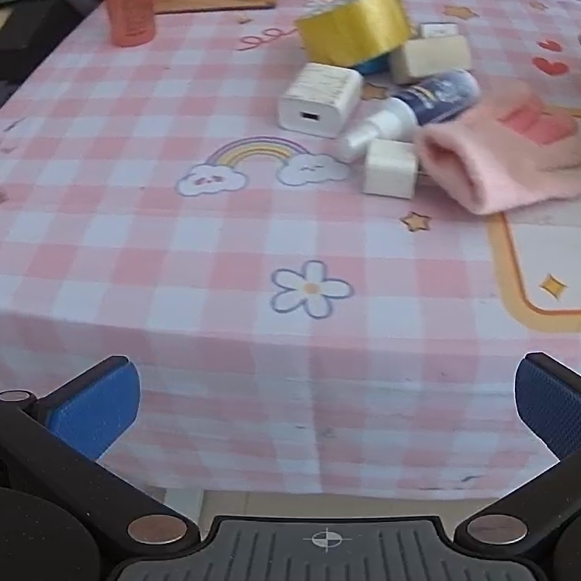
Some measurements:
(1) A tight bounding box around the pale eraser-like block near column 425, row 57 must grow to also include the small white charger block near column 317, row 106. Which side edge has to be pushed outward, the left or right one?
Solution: left
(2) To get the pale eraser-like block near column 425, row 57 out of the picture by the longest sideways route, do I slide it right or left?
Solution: left
